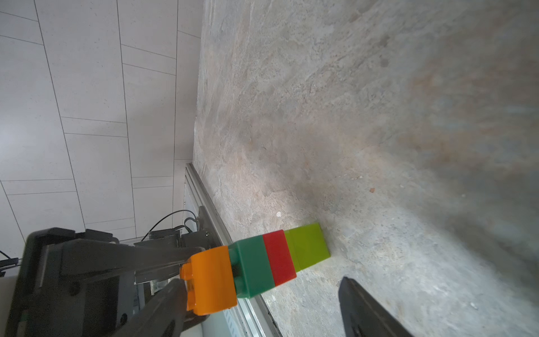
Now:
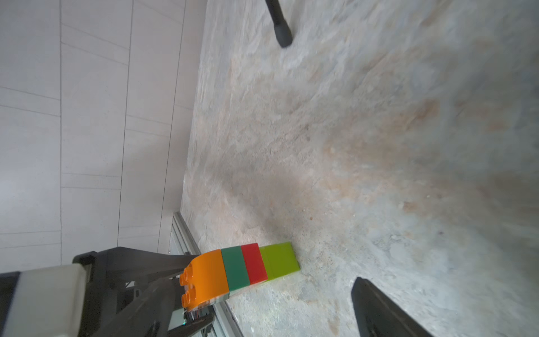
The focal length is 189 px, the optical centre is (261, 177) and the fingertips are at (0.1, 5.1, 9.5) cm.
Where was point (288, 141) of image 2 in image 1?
[343, 70]
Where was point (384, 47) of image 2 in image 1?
out of view
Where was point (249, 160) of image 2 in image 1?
[276, 102]
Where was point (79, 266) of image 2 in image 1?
[16, 275]
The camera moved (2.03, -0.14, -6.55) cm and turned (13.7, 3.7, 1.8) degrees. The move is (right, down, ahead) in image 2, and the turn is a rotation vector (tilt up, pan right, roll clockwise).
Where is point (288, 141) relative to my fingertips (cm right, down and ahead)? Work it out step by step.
In image 1: (343, 70)
Lens distortion: small
Without the rotation = (343, 70) rotated by (-13.7, -3.7, -1.8) degrees = (320, 123)
Shift in x = 320 - 288 = 32 px
Pixels from centre = 320 - 261 = 59 px
Depth = (focal length * move right - pixels from centre * move ahead) / shift = (189 * 2.03 - 59 * (-6.55)) / 32 = (383.67 - (-386.45)) / 32 = 770.12 / 32 = 24.1 cm
Right of the camera ≈ 3.4 cm
Down from the camera ≈ -4.3 cm
From the fingertips = (right, down, depth) - fingertips = (3.4, -4.3, 24.1) - (0.1, 5.1, 9.5) = (3.3, -9.4, 14.6) cm
Between the fingers? no
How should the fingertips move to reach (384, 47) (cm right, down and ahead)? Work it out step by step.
In image 1: out of view, so can't triangulate
Depth by eye ≈ 15.3 cm
Right of the camera ≈ 10.0 cm
Down from the camera ≈ -9.9 cm
From the fingertips = (right, down, depth) - fingertips = (10.0, -9.9, 15.3) - (0.1, 5.1, 9.5) = (9.9, -15.0, 5.8) cm
Between the fingers? no
